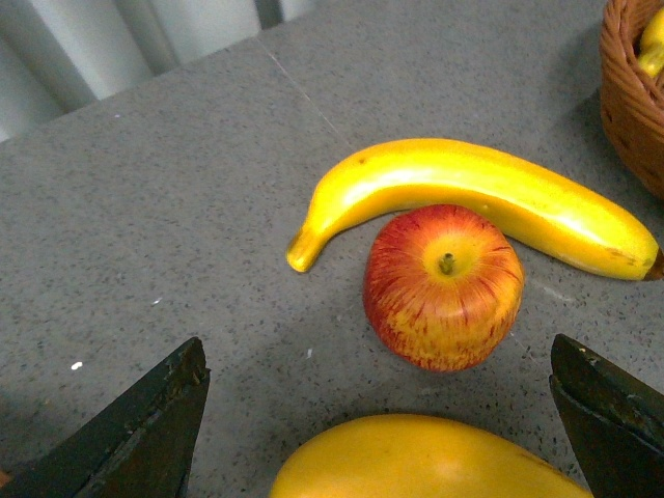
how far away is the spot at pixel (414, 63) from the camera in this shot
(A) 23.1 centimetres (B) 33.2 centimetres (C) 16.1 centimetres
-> B
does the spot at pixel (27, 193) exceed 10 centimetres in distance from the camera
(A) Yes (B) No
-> A
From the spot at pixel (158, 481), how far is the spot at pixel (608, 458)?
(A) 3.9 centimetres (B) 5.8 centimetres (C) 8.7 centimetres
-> C
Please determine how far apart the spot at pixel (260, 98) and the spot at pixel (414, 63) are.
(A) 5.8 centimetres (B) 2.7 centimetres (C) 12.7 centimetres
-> C
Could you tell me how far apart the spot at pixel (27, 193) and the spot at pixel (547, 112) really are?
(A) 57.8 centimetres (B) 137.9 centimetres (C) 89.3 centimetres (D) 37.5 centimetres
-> D
